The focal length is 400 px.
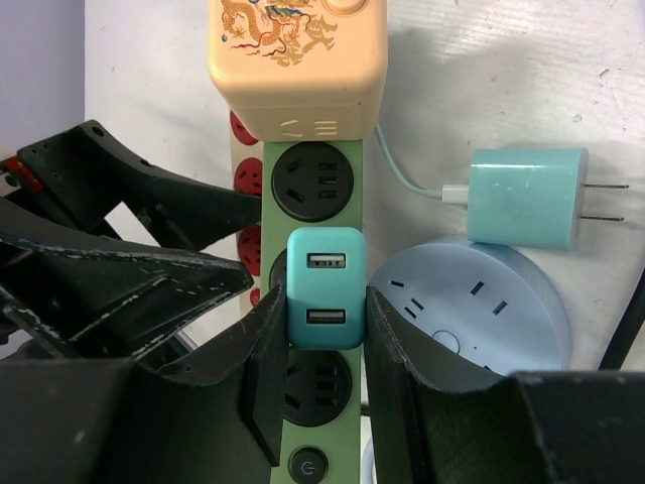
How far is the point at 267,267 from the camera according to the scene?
0.178m

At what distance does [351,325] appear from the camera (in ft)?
0.434

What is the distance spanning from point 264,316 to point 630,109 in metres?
0.163

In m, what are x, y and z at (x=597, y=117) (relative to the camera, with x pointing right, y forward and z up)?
(0.111, 0.163, 0.055)

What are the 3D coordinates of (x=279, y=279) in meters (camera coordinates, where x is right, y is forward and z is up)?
(-0.022, 0.174, -0.014)

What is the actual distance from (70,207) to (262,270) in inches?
4.50

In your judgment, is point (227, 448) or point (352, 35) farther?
point (352, 35)

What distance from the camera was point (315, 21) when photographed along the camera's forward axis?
0.117 metres

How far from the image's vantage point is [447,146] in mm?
206

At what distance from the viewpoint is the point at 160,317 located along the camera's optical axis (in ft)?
0.583

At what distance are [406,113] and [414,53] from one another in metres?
0.031

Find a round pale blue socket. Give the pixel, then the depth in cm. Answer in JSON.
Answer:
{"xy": [474, 304], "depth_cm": 17.9}

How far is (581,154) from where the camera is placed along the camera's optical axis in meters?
0.151

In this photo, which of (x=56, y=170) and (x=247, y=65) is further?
(x=56, y=170)

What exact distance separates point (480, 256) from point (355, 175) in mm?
66

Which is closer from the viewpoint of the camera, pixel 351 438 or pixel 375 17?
pixel 375 17

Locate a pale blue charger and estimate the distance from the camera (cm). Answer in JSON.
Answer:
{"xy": [526, 198], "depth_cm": 16.1}

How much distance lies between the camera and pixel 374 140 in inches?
9.22

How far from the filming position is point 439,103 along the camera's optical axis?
0.674 feet
